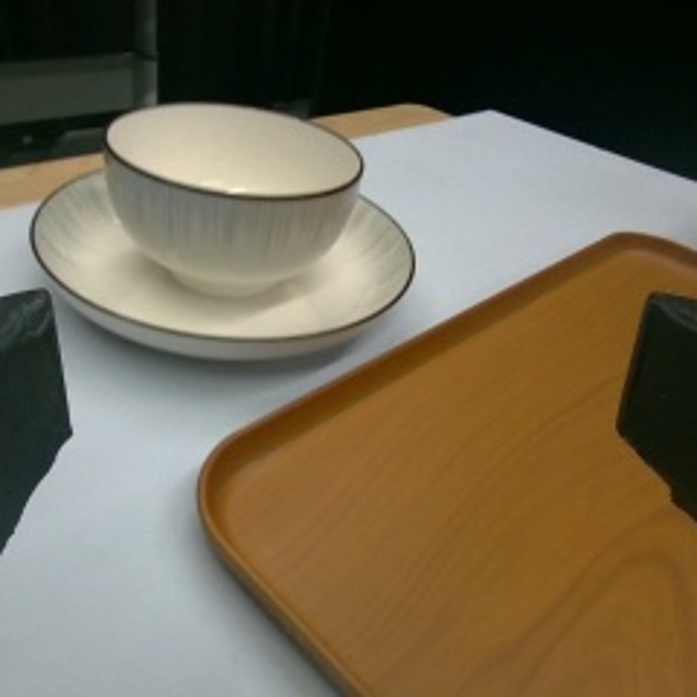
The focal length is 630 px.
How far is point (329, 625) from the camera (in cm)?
17.9
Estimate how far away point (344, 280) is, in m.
0.327
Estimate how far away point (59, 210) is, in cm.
31.0
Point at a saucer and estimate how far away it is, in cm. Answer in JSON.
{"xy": [318, 300], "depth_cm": 30.9}
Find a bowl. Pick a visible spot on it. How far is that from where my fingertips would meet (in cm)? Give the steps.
Where the fingertips would meet: at (327, 321), depth ≈ 10.8 cm
Bowl: at (184, 152), depth ≈ 32.6 cm
Forward = object depth − fingertip depth = 32.6 − 10.8 = 21.8 cm
Right of the fingertips ≈ -6.4 cm
Down from the fingertips ≈ -9.7 cm
Distance = √(forward² + right² + down²) = √(21.8² + (-6.4)² + (-9.7)²) = 24.7 cm
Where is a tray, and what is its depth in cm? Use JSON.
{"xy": [445, 527], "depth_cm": 21.3}
